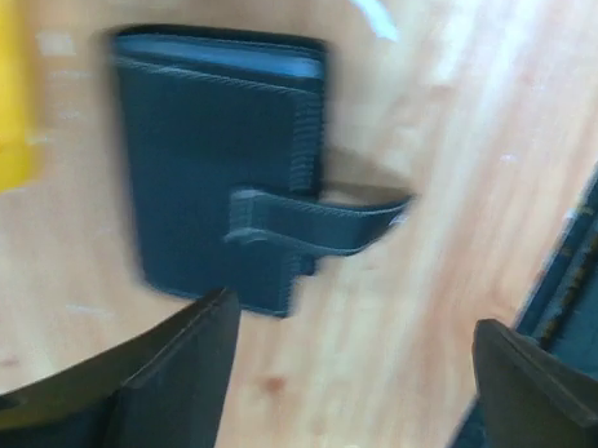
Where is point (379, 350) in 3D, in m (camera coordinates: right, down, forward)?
(0.042, 0.067, 0.288)

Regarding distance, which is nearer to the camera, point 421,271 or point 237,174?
point 237,174

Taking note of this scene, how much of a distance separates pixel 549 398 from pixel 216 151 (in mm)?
143

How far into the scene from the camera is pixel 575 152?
21.4cm

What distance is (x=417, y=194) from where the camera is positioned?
23.0 cm

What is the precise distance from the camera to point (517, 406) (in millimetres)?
107

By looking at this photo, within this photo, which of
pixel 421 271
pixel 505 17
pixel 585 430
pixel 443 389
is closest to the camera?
pixel 585 430

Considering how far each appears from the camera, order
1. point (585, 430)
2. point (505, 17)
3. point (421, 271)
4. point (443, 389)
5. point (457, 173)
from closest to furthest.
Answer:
point (585, 430), point (505, 17), point (457, 173), point (421, 271), point (443, 389)

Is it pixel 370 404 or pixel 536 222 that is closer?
pixel 536 222

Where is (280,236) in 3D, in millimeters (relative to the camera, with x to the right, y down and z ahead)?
(-6, 5, 213)

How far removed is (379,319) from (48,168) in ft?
0.53

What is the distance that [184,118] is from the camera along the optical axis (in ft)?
0.65

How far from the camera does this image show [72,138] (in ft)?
0.74

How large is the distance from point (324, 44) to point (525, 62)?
0.07m

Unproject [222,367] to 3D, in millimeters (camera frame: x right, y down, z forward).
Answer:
(-20, 38, 147)

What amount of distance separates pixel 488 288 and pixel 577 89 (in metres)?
0.10

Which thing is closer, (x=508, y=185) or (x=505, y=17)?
(x=505, y=17)

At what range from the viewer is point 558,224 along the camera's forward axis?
234mm

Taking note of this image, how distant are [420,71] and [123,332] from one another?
0.19 meters

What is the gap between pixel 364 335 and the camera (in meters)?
0.28

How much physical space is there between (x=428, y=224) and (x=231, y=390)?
15.2 centimetres

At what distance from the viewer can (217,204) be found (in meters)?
0.21

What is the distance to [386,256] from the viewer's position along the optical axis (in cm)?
25.1
